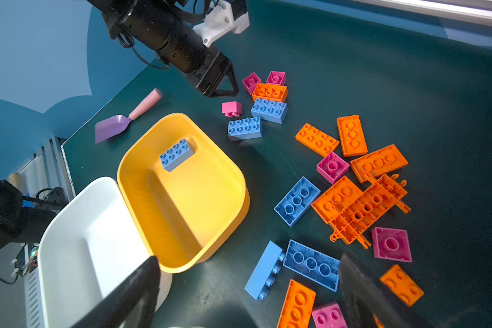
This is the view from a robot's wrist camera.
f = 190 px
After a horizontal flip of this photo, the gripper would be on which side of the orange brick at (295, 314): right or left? right
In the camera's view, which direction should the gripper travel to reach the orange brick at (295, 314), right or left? right
